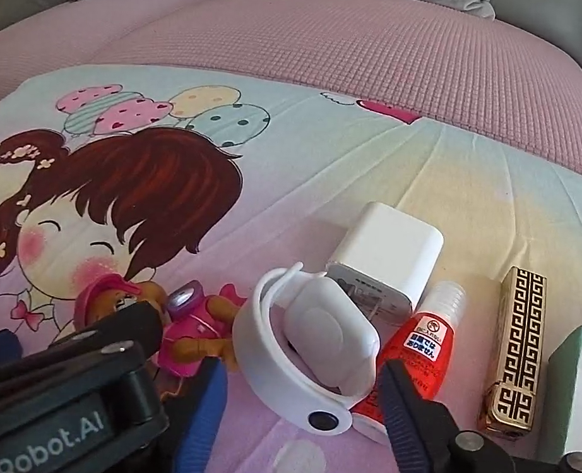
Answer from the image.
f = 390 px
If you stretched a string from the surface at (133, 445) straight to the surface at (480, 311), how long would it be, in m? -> 0.157 m.
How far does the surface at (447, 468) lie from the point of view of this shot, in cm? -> 6.3 cm.
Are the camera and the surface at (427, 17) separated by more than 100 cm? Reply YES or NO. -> NO.
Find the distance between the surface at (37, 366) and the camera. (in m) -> 0.064 m.
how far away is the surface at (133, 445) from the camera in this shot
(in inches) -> 2.5 in.
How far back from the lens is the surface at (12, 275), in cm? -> 18.4 cm.
